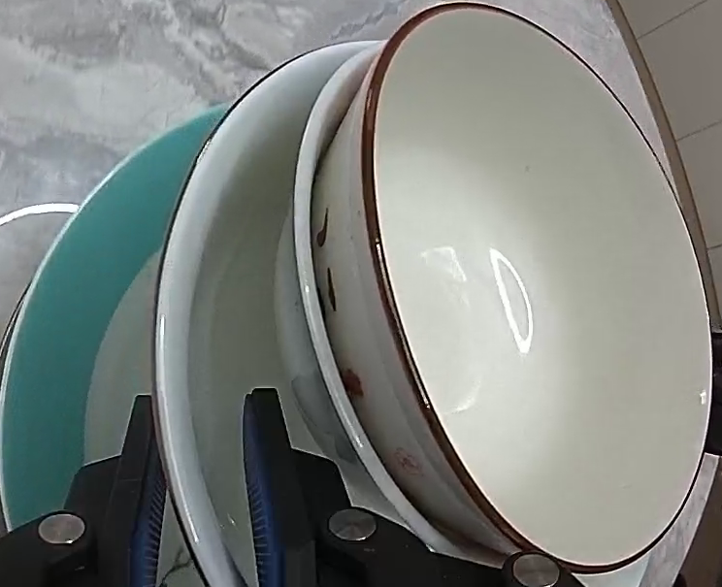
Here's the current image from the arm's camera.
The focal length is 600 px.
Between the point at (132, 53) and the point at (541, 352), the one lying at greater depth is the point at (132, 53).
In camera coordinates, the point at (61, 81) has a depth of 7.1 in.
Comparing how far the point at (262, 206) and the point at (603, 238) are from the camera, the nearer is the point at (262, 206).
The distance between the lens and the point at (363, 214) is 3.7 in.
